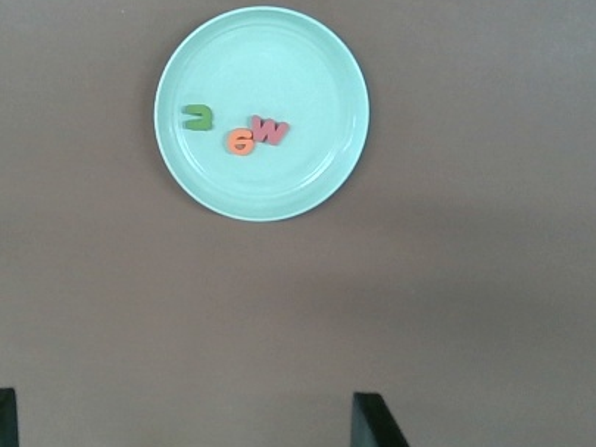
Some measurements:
Say whether the arm needs to shift left or right to align with the blue plate near (264,62).
1: right 2: left
1
vertical distance from gripper axis to the blue plate near (264,62) (gripper frame)?
1: 143 mm up 2: 143 mm down
1
